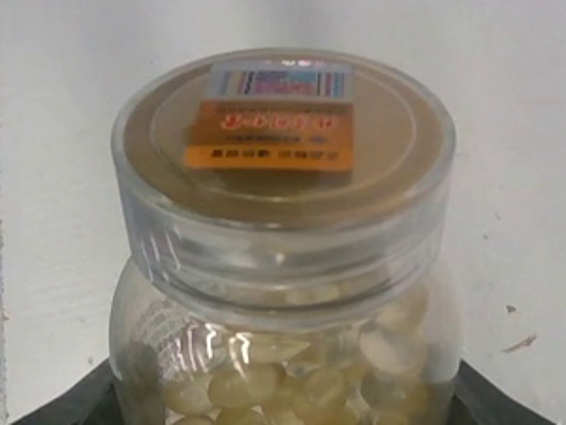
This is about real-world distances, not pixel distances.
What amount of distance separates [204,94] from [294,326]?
29mm

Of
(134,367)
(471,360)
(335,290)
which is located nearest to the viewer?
(335,290)

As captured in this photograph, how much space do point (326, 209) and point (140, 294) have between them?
0.031 meters

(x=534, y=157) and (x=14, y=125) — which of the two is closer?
(x=534, y=157)

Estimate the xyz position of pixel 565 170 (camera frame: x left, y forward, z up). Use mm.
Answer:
(-133, 345, 20)

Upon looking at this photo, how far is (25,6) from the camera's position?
40.6cm

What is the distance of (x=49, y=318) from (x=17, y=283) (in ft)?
0.082

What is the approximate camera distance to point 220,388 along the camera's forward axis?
3.42 inches

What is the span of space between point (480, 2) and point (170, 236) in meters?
0.346

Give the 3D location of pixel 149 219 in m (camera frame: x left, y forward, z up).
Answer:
(0.014, 0.077, -0.001)

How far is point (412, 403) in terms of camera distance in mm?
95

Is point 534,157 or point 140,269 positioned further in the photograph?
point 534,157

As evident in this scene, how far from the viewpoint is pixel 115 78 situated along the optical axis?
384mm

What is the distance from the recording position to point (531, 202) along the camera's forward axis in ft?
1.116

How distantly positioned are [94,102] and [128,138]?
1.021 ft

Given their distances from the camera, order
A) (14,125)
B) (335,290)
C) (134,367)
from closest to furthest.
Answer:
(335,290) < (134,367) < (14,125)

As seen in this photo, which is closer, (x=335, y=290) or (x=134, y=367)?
(x=335, y=290)

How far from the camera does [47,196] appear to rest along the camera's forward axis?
0.362 m

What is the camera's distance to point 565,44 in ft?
1.214

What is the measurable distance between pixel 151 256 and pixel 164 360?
0.055ft

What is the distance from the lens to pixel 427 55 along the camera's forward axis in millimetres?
374

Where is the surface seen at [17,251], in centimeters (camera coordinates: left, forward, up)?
(12.7, 35.3, -1.9)

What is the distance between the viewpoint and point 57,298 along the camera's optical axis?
342mm
